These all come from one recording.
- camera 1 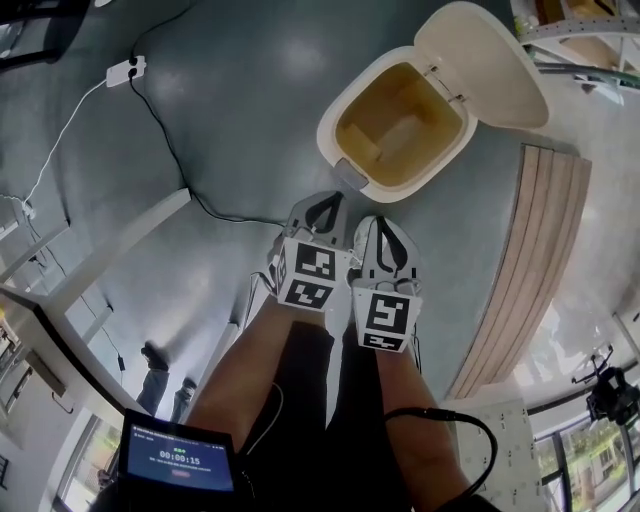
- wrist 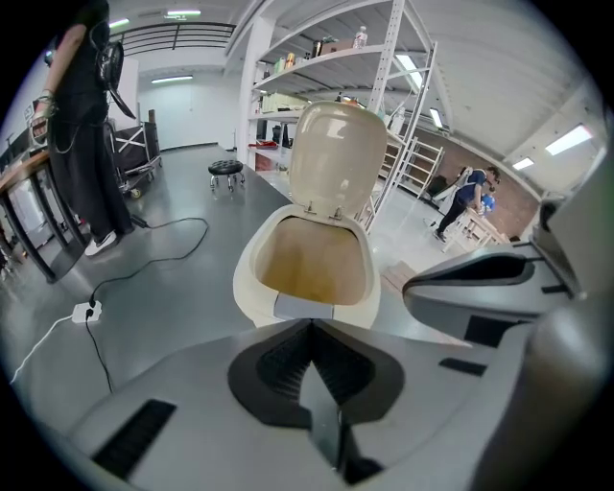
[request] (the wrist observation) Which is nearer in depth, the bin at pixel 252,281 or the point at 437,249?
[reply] the bin at pixel 252,281
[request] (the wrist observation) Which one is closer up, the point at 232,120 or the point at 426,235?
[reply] the point at 426,235
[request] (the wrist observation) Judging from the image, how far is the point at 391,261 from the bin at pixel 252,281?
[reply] ~1.54 metres
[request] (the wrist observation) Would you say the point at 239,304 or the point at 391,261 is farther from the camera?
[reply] the point at 391,261
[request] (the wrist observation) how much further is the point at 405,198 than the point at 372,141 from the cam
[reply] ~3.45 metres
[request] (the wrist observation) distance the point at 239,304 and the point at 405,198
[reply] ~4.80 metres
